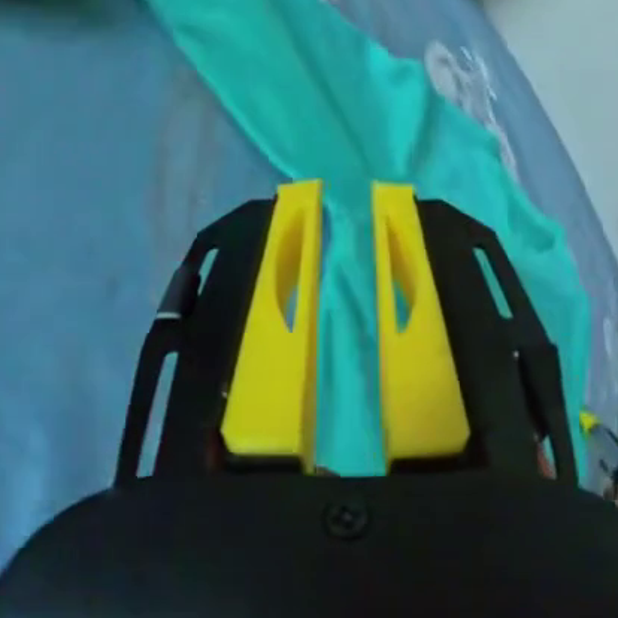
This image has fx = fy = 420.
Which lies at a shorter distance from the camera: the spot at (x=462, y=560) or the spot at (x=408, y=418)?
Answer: The spot at (x=462, y=560)
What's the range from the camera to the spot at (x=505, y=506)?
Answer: About 2.1 in
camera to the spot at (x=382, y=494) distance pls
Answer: About 2.3 in
